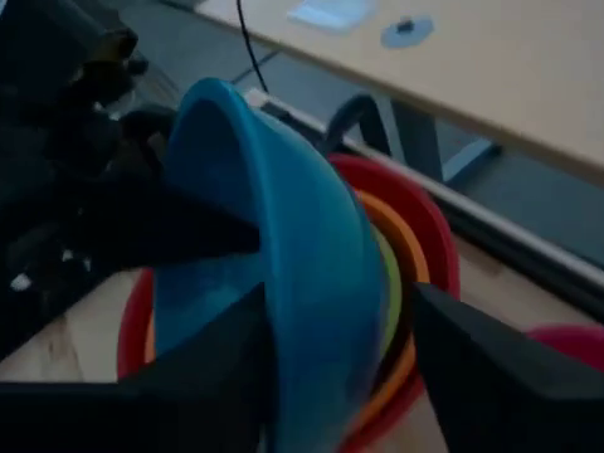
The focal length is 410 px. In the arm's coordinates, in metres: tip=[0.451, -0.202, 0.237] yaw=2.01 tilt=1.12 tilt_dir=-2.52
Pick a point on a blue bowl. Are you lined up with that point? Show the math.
Blue bowl: at (287, 188)
Spot straight below the gripper: (342, 297)
Error right in the image ≈ -0.002 m
Error up in the image ≈ 0.009 m
Image right, in the arm's axes = (cos(yaw), sin(yaw)) = (cos(2.01), sin(2.01)) = (-0.425, 0.905)
Image up, in the arm's axes = (-sin(yaw), cos(yaw)) = (-0.905, -0.425)
Move = error right · image right + error up · image up = -0.002 · (-0.425, 0.905) + 0.009 · (-0.905, -0.425) = (-0.007, -0.006) m
Goal = tip + move = (0.451, -0.202) + (-0.007, -0.006) = (0.444, -0.208) m
Distance to move = √((-0.007)² + (-0.006)²) = 0.009 m
Lined up (within 0.02 m)? 0.009 < 0.02, so yes
